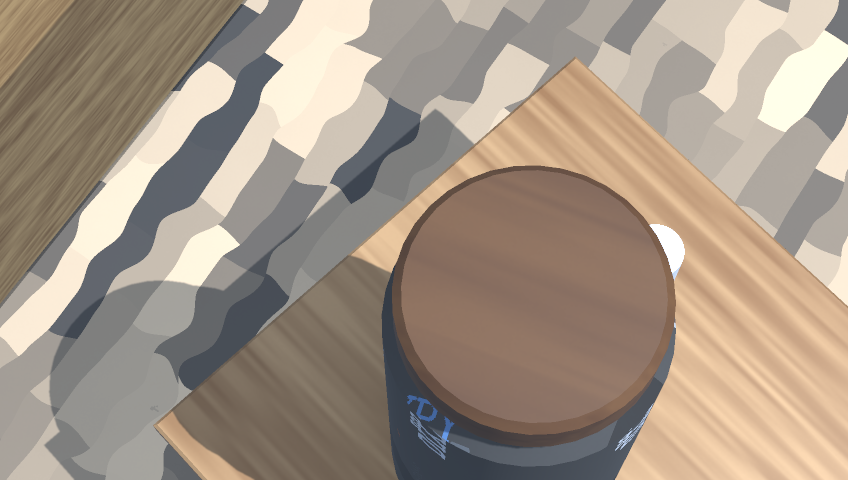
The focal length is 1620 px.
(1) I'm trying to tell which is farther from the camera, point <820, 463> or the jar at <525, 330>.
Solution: Point <820, 463>
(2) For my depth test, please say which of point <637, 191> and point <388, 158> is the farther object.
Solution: Point <388, 158>
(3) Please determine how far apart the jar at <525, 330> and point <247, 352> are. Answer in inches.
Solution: 6.3 inches
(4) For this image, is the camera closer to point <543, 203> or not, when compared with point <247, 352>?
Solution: Yes
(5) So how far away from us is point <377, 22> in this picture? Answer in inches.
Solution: 25.4 inches
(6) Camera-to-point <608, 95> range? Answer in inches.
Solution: 20.2 inches
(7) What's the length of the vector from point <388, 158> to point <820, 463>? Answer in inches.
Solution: 8.8 inches
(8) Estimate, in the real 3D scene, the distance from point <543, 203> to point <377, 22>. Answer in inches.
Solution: 12.1 inches
